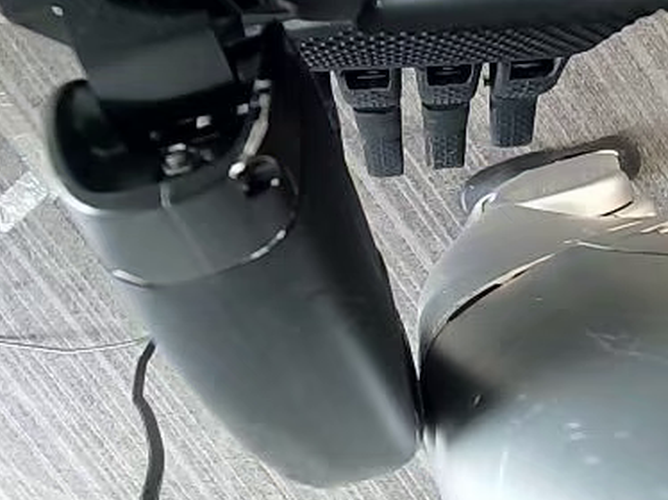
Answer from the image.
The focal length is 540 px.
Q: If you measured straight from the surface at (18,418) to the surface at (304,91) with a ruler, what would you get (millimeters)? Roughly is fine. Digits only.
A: 915
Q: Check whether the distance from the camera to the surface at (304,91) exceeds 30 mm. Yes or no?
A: yes
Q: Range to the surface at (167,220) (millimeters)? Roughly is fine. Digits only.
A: 57
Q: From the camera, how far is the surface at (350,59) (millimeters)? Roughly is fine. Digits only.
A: 92
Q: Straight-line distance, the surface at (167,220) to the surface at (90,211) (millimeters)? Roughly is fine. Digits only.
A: 8
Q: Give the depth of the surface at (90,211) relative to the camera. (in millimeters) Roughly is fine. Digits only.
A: 58
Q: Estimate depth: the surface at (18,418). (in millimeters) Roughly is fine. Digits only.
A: 826
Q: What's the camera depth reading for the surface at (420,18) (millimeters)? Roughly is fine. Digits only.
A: 58
